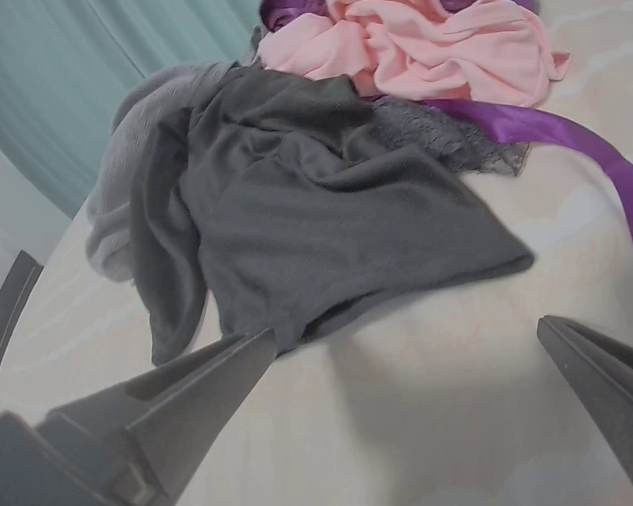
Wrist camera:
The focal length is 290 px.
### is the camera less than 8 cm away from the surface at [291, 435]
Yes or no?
no

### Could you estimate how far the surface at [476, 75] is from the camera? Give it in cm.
approximately 11.4 cm

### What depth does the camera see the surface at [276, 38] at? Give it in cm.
approximately 19.0 cm

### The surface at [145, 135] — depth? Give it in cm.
approximately 25.7 cm

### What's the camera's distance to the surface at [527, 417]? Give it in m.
approximately 0.067 m

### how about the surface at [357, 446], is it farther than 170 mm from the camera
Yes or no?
no

